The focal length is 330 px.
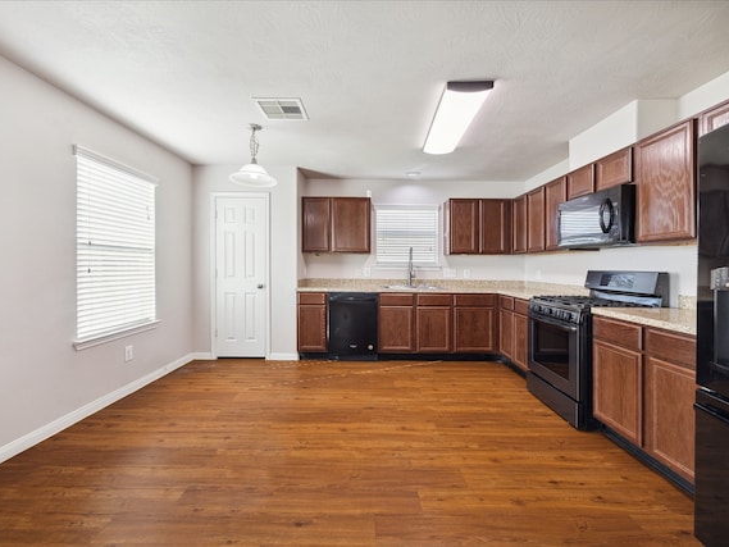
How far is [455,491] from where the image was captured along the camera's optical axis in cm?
179

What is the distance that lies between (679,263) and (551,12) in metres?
1.99

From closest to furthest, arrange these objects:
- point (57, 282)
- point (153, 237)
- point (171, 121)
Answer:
point (57, 282), point (171, 121), point (153, 237)

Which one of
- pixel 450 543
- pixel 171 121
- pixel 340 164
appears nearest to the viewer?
pixel 450 543

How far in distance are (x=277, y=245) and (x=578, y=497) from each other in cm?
371

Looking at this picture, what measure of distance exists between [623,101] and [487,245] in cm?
223

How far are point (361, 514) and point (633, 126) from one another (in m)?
3.25

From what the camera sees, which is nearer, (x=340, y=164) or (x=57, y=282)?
(x=57, y=282)

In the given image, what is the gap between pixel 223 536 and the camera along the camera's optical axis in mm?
1482

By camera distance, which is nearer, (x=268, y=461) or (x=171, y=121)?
(x=268, y=461)

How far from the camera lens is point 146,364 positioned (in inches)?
131

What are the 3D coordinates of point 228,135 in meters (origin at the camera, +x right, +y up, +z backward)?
(-1.33, 1.35, -3.19)

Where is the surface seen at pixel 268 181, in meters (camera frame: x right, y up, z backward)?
(-0.89, 0.85, -2.99)

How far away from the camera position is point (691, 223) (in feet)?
6.41

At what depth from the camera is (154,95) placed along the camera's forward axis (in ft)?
7.99

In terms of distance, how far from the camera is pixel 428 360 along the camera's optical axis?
14.1 feet

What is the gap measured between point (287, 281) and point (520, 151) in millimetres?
3149

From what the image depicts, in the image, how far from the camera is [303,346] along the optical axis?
423cm

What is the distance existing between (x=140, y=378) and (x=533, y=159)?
4.90 metres

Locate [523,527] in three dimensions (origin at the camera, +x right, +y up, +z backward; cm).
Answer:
(75, -120, -155)

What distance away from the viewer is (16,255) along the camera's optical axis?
206cm

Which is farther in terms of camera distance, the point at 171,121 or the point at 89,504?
the point at 171,121

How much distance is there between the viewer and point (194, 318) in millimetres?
4206
